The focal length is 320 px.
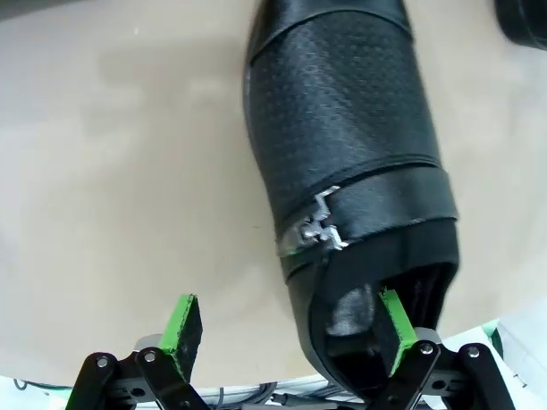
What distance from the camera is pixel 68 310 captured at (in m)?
0.196

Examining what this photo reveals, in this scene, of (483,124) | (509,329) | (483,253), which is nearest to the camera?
(483,124)

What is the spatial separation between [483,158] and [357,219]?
0.574 ft

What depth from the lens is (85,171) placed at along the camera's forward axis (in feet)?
0.543

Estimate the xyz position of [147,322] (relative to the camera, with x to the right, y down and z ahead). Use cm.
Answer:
(-9.2, 8.4, 21.1)

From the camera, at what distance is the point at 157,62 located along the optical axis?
15.3cm

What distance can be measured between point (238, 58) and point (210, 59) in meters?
0.015

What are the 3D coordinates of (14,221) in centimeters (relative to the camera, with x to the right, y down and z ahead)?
(-17.2, 1.0, 16.5)

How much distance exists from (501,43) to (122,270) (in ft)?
1.067

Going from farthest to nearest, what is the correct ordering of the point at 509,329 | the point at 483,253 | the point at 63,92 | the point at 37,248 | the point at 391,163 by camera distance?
the point at 509,329 > the point at 483,253 > the point at 37,248 > the point at 63,92 > the point at 391,163

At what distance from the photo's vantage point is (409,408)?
69mm

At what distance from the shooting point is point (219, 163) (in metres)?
0.180

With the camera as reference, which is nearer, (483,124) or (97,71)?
(97,71)

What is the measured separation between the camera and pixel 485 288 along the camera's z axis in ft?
0.905

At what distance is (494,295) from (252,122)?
1.038ft

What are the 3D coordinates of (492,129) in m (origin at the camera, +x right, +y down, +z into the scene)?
(0.172, -0.061, 0.208)

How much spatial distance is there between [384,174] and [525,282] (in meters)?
0.333

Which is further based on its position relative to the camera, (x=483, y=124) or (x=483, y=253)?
(x=483, y=253)

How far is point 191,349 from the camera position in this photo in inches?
4.63

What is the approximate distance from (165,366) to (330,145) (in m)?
0.099

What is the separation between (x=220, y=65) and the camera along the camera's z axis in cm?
16.1

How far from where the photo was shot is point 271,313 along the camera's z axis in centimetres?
22.8
